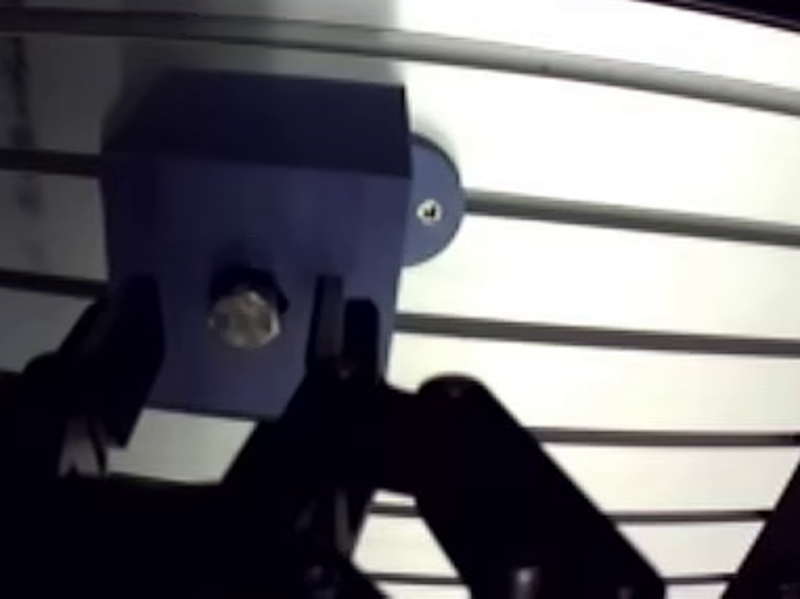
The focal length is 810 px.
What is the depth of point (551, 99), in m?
0.247
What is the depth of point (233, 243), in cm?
18.8
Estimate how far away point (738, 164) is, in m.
0.256
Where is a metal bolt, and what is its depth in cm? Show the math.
Pixel: (243, 319)
Edges: (221, 300), (273, 339)
Apparent size = sqrt((273 - 221)^2 + (339 - 300)^2) = 65 px
Physical size ≈ 1.6 cm
Distance from the camera = focal length * physical size / apparent size = 810 * 1.6 / 65 = 19.9 cm
